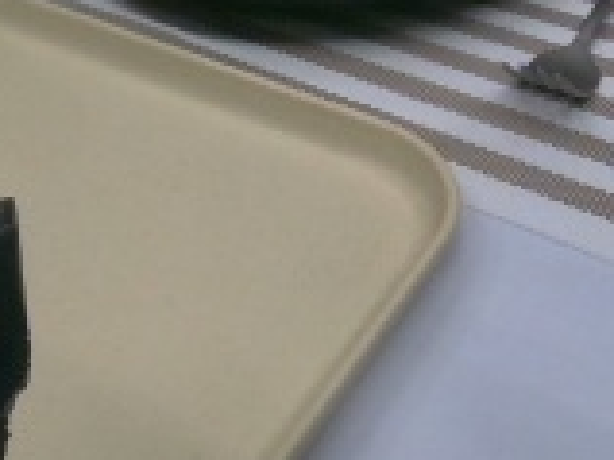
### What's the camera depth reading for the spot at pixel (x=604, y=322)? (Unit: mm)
199 mm

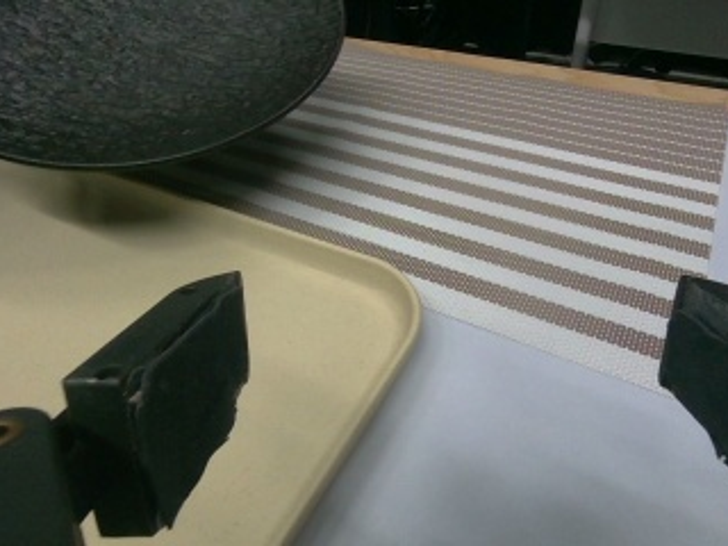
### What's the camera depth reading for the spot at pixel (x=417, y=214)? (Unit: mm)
248 mm

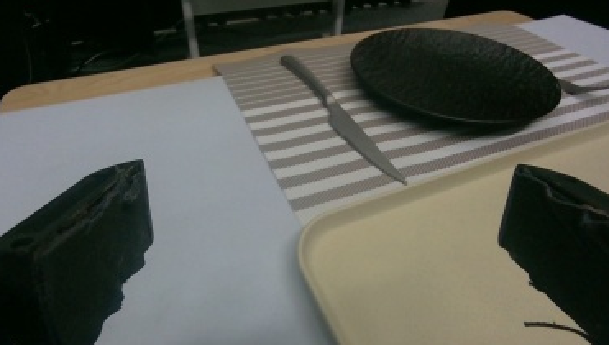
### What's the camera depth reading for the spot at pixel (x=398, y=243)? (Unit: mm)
231 mm

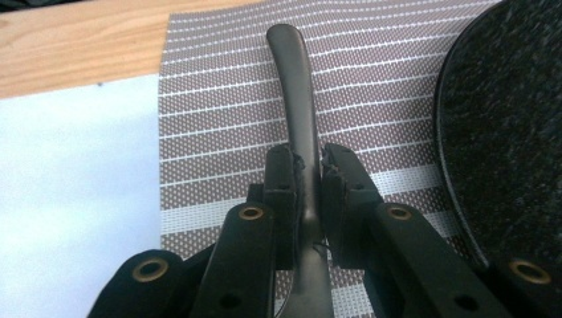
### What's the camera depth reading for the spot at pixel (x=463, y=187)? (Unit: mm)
111 mm

